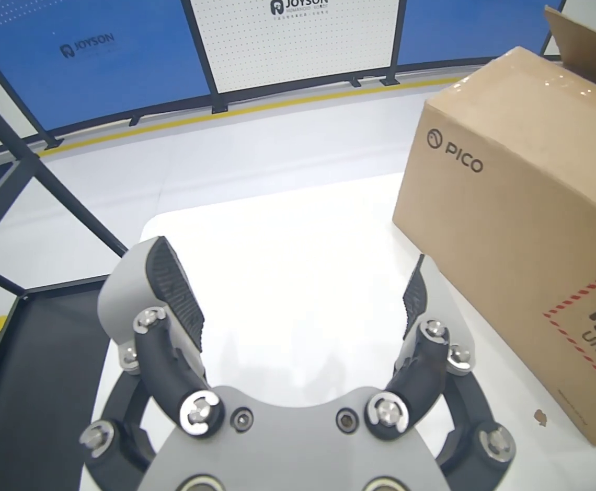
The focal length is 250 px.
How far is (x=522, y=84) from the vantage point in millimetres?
208

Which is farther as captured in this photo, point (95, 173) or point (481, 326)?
point (95, 173)

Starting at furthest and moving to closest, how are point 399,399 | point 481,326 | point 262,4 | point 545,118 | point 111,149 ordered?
point 111,149
point 262,4
point 481,326
point 545,118
point 399,399

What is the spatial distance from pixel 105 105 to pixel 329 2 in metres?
1.854

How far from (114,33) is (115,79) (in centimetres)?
30.6

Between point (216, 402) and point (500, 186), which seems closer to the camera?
point (216, 402)

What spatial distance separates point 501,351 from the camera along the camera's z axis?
0.240m

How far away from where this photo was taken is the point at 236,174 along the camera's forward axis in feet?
4.990

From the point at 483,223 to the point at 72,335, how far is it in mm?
810

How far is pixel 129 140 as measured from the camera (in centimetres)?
190.8

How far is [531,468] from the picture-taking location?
0.593ft

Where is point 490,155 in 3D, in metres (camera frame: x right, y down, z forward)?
(0.152, -0.072, 0.192)

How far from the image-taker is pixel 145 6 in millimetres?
1483

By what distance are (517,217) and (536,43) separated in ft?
10.325

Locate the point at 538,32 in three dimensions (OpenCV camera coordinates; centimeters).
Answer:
(207.2, -184.5, 186.3)

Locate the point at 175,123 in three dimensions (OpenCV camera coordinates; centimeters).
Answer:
(-99.8, -99.8, 199.0)

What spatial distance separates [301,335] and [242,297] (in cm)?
8.5

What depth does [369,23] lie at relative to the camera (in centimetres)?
176.1

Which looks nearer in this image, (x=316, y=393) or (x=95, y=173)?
(x=316, y=393)

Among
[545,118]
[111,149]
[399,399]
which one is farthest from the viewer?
[111,149]

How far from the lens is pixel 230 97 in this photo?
6.620 ft

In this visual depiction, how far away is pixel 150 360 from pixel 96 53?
2481 mm

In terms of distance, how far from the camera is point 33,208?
58.62 inches
